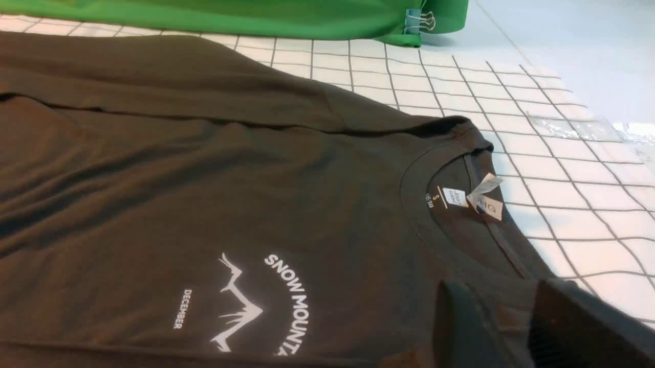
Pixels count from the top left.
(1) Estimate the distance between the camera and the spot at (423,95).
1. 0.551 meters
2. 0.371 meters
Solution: 1
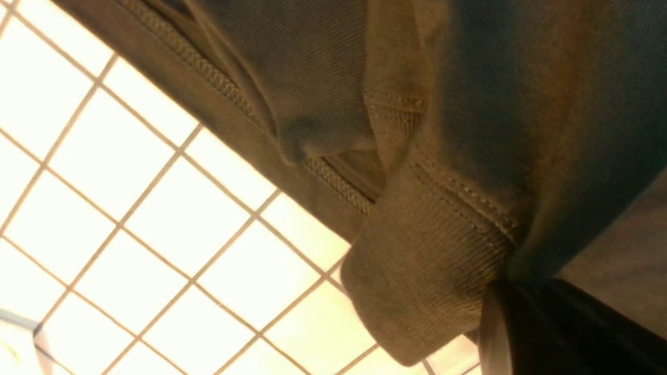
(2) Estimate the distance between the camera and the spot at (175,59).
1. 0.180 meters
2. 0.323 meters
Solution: 1
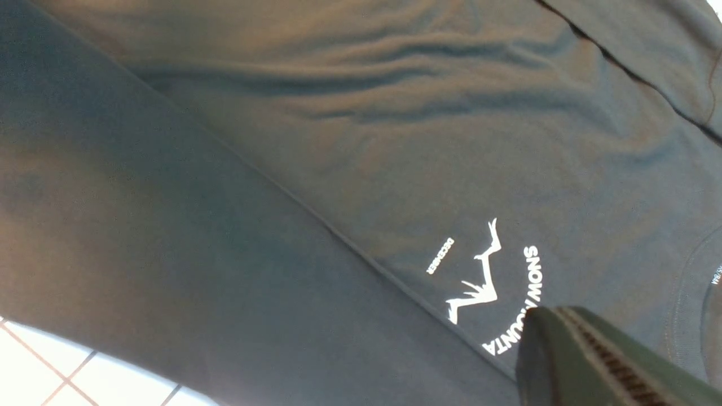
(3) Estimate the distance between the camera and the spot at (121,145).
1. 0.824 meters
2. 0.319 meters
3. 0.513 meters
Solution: 2
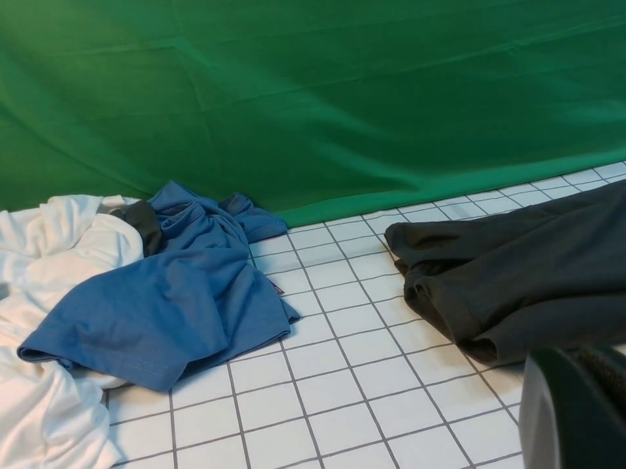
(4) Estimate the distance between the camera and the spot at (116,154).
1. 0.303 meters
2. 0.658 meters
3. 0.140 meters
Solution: 2
